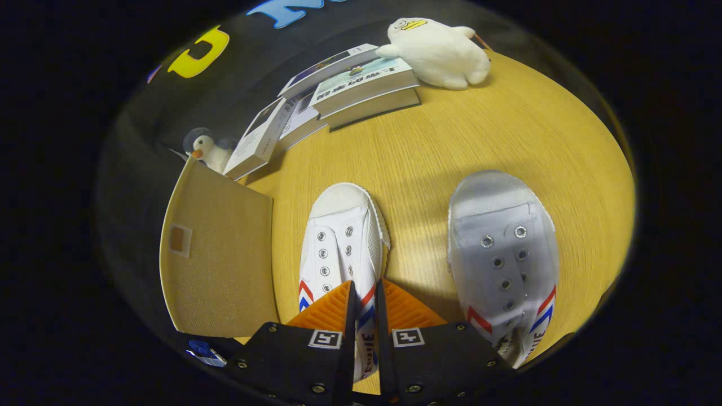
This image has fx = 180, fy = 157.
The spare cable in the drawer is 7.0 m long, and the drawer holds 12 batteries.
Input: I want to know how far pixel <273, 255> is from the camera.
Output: About 10.2 inches.
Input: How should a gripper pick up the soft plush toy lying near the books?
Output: Close the jaws gently around its body and lift it slowly.
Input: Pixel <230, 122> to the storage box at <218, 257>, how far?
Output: About 31.2 inches.
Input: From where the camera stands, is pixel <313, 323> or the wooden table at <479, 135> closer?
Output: Pixel <313, 323>.
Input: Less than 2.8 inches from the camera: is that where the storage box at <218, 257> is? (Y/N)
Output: N.
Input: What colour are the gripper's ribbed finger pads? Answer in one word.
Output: Orange
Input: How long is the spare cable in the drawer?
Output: The spare cable is 7.0 m long.
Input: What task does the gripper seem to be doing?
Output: Handling a pair of shoes
